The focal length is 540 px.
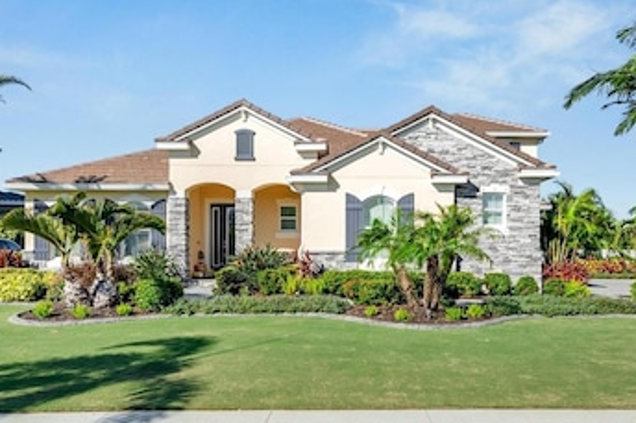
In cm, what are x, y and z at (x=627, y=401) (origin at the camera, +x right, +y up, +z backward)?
(418, -257, -680)

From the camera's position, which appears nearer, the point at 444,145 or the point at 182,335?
the point at 182,335

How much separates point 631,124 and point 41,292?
19.3 m

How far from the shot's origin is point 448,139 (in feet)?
71.0

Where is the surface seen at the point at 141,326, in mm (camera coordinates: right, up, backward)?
(-4323, -2875, -13478)

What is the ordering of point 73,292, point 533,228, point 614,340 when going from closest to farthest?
point 614,340 < point 73,292 < point 533,228

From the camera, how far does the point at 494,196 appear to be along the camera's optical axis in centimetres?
2081

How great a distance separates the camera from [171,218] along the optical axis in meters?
22.1

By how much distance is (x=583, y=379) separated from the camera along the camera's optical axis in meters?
7.86

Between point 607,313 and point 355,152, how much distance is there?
32.7 ft

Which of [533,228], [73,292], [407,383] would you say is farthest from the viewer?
[533,228]

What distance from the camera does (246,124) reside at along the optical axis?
71.8 feet

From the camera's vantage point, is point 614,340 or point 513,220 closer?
point 614,340

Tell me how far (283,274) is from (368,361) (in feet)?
29.0

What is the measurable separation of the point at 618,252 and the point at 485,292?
18.4m

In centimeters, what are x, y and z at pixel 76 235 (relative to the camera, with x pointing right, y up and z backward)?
(-677, -75, -1580)

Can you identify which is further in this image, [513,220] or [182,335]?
[513,220]

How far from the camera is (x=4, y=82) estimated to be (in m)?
19.8

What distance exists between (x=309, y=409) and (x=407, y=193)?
45.5 ft

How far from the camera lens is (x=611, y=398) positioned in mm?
6952

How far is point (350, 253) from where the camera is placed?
1966cm

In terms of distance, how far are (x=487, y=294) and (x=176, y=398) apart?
45.3 feet

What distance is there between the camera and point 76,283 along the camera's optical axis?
15354 mm
